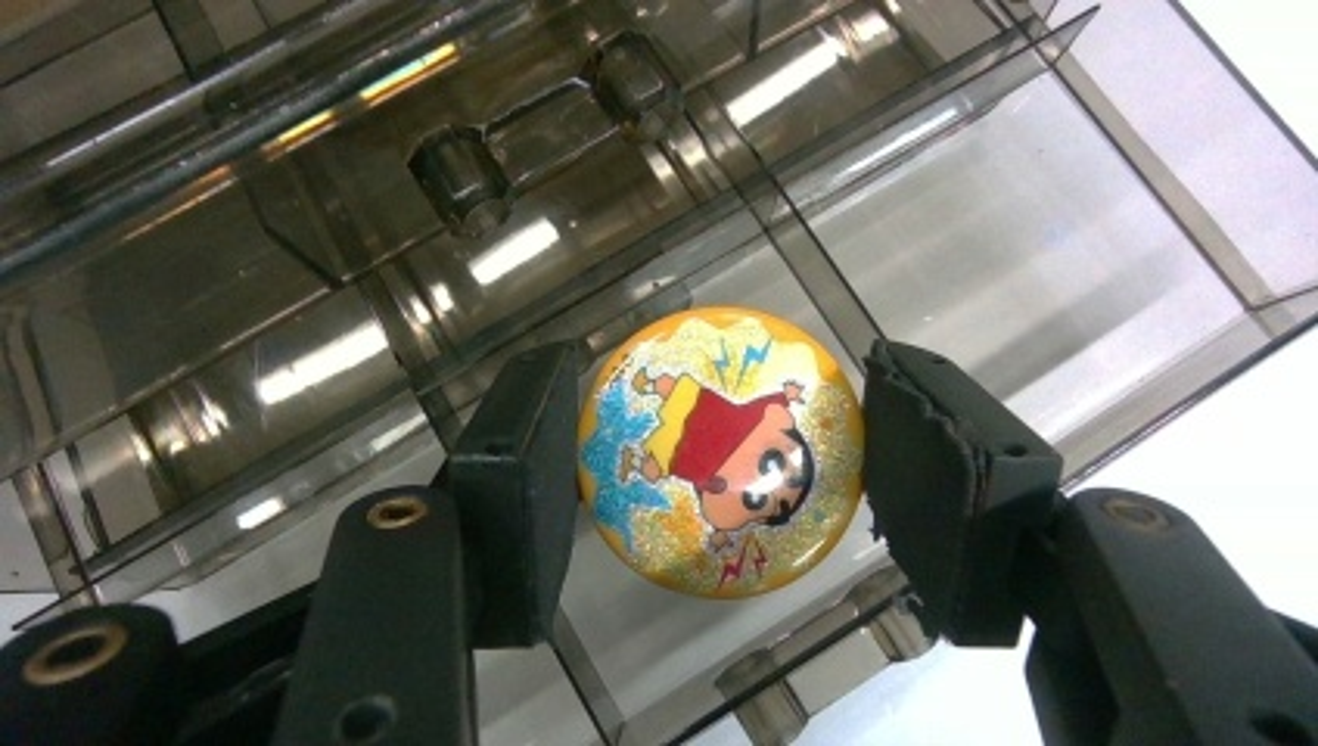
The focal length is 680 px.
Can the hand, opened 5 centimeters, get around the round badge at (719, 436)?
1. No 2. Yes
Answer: 2.
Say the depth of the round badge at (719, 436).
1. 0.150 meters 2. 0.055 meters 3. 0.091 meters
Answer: 3.
